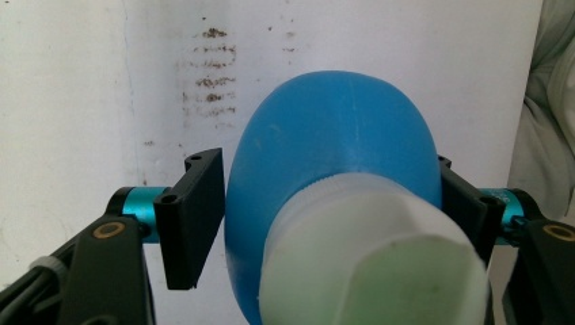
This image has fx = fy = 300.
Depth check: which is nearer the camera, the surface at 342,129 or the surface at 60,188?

surface at 342,129

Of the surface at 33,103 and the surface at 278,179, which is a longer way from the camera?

surface at 33,103

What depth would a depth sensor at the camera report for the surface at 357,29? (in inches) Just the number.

8.4

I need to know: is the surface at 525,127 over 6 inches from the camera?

yes

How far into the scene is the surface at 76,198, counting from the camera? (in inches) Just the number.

9.1

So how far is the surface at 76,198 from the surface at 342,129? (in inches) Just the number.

9.4

